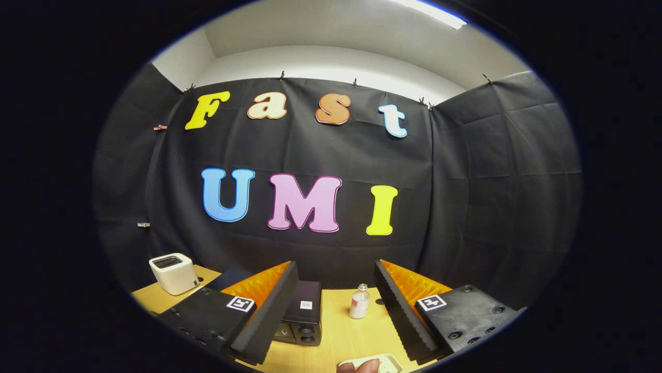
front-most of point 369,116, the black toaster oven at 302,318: black toaster oven at 302,318
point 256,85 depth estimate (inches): 32
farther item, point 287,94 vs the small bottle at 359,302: point 287,94
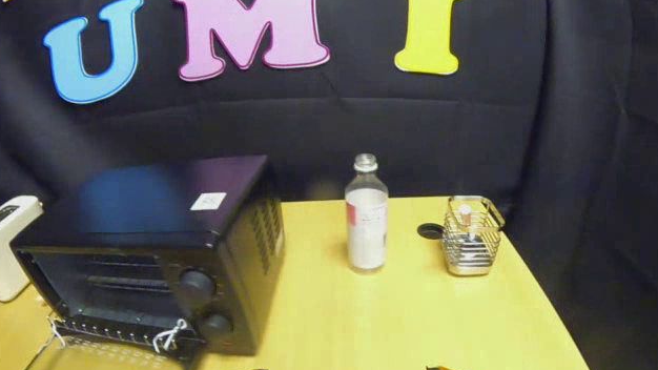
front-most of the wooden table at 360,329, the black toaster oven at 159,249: black toaster oven
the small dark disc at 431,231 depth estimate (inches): 23
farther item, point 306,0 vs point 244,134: point 244,134
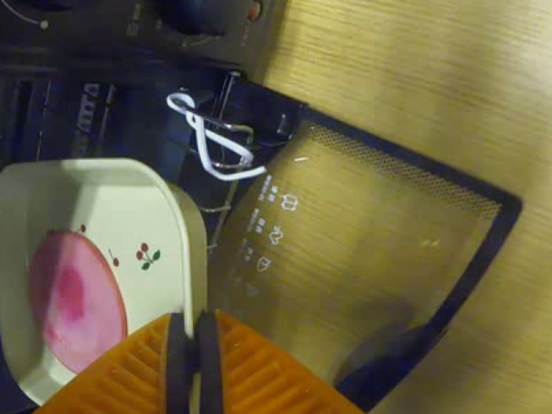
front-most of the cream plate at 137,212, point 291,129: cream plate at 137,212
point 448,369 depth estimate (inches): 9
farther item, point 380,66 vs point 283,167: point 283,167
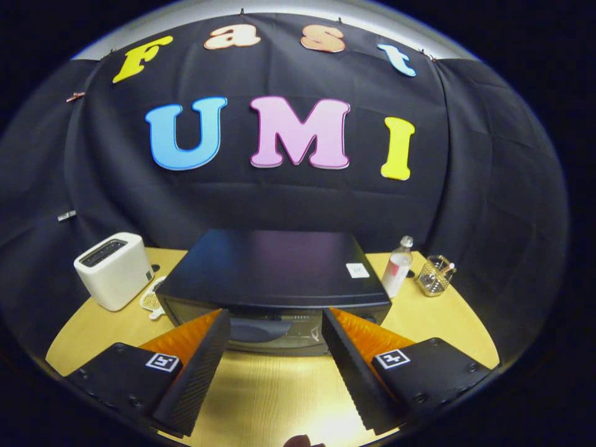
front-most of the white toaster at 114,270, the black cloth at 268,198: white toaster
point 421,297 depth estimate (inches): 17
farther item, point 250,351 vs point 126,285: point 126,285
